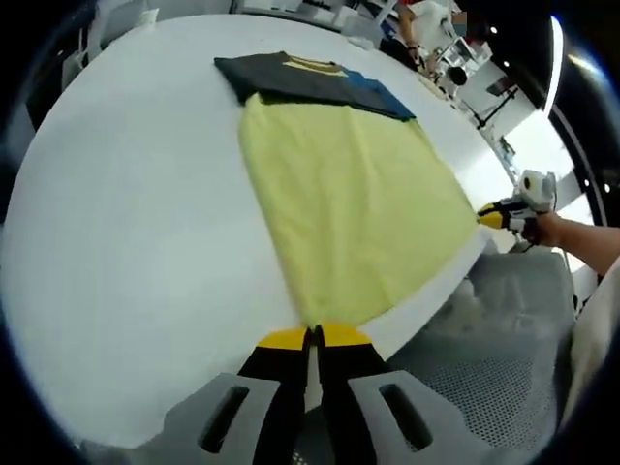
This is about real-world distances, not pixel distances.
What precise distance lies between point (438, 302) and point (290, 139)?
0.737ft

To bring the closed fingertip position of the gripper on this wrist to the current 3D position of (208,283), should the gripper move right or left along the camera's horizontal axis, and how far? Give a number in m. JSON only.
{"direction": "left", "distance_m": 0.062}

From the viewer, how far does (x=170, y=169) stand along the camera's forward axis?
128 millimetres

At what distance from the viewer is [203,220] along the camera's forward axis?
126 millimetres

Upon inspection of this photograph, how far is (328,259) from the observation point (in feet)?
0.49

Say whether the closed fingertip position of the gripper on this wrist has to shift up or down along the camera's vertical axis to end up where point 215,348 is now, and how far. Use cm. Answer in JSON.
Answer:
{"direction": "down", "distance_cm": 1.8}

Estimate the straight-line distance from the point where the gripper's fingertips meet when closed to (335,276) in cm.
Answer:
3.5

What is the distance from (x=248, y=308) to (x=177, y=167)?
0.12 metres

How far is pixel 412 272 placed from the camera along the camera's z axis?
0.588 feet

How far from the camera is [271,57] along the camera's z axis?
0.842ft

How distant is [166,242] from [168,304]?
40 mm

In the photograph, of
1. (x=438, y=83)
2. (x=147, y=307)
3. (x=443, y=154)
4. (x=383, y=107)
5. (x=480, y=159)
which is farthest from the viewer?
(x=438, y=83)

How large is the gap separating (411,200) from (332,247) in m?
0.13

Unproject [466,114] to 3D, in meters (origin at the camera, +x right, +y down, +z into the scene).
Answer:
(1.380, -1.062, 1.244)

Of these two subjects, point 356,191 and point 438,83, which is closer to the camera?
point 356,191

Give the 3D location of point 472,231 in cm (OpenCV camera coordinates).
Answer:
(26.9, -0.2, 27.4)

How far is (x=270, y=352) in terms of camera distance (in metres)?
0.07

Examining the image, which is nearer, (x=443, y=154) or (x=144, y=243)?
(x=144, y=243)

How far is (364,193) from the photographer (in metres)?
0.19

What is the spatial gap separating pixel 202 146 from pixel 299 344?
164 millimetres

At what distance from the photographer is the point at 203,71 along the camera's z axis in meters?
0.19

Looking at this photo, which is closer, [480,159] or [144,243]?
[144,243]

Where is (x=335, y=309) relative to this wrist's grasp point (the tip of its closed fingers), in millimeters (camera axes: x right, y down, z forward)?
(18, 4, 13)

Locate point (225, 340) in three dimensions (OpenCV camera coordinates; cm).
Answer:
(-5.3, 6.4, 10.2)

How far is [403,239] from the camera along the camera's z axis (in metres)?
0.19

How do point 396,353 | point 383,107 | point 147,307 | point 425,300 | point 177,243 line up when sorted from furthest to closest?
point 383,107, point 425,300, point 396,353, point 177,243, point 147,307

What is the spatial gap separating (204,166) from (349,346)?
0.16 meters
